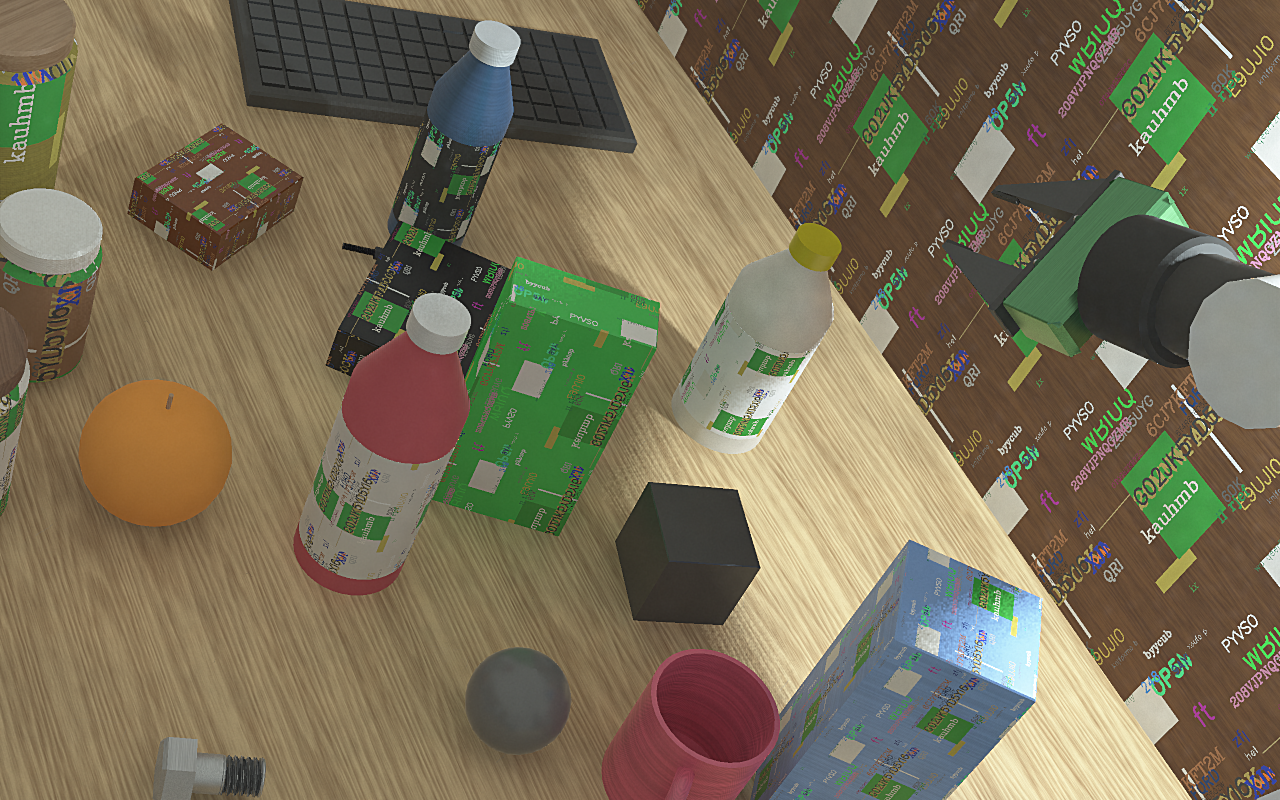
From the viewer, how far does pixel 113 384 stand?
39.92 inches

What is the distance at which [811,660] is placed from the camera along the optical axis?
106.4 cm

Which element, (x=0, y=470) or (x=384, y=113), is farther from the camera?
(x=384, y=113)

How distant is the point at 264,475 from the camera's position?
100.8cm

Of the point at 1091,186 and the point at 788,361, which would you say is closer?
the point at 1091,186

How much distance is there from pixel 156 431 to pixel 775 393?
1.328ft

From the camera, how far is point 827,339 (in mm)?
1286

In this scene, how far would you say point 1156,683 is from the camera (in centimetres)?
111.3

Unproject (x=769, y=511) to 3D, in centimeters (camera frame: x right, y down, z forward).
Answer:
(8.5, 7.3, 114.0)

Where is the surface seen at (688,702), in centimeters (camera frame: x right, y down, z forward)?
(2.7, 16.8, 96.6)

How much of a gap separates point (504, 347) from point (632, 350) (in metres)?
0.070

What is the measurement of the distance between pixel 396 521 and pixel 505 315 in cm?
12.5

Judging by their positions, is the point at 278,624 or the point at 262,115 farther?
the point at 262,115

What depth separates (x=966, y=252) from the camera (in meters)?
1.027

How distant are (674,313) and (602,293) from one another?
0.937ft

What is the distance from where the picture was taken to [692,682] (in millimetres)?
953

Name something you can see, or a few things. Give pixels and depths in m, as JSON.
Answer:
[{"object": "ball", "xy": [517, 701], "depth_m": 0.901}, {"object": "box", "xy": [214, 196], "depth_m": 1.105}]

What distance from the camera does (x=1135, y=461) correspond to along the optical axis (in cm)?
110.8
